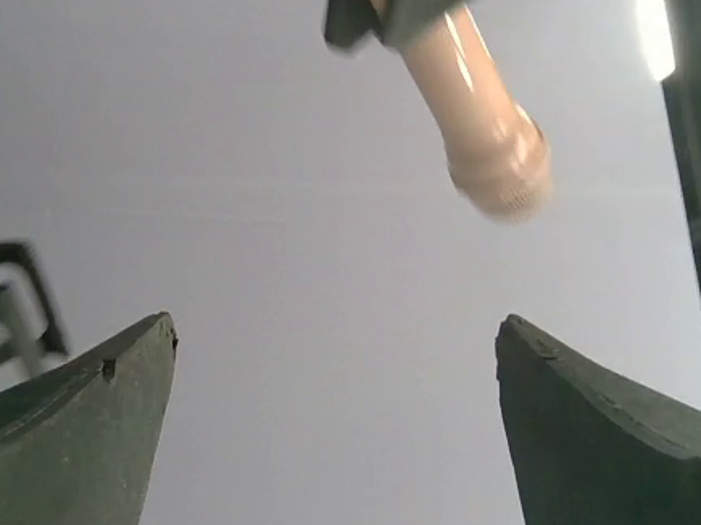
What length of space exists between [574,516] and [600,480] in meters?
0.01

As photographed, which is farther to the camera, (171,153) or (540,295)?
(540,295)

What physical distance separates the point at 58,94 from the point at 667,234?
0.73 meters

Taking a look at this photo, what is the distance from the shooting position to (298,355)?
0.66 meters

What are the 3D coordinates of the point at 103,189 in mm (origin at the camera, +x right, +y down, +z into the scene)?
(-257, -76, 651)

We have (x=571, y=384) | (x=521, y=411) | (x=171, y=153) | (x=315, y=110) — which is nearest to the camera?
(x=571, y=384)

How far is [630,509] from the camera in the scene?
0.269 feet

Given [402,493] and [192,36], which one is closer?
[402,493]

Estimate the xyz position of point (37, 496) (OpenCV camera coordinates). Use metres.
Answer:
(-0.041, 0.031, 0.082)

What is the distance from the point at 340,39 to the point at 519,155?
0.10 m

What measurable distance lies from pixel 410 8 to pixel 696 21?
2486 mm

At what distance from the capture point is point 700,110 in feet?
7.37

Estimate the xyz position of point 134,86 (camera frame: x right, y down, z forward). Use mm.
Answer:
(-237, -194, 683)

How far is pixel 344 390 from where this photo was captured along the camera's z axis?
2.157 ft

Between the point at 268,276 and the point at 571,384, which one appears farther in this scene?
the point at 268,276

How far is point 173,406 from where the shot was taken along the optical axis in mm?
618

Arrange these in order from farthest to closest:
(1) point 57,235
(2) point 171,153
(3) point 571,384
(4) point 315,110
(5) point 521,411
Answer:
(4) point 315,110, (2) point 171,153, (1) point 57,235, (5) point 521,411, (3) point 571,384

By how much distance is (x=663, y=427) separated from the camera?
0.08m

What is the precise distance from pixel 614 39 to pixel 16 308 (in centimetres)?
84.9

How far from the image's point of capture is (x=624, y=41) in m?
0.83

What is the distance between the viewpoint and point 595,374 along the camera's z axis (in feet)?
0.35

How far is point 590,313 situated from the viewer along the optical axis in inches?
29.03
